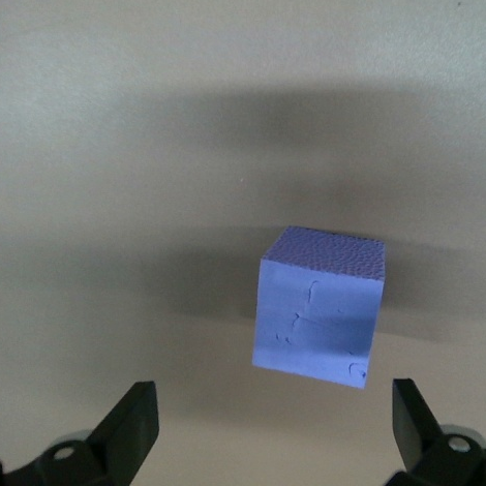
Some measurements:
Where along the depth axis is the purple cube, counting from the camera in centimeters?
19.1 cm.
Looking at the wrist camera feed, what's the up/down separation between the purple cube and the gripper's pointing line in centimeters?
3.7 cm up.
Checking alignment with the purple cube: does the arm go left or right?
Right.
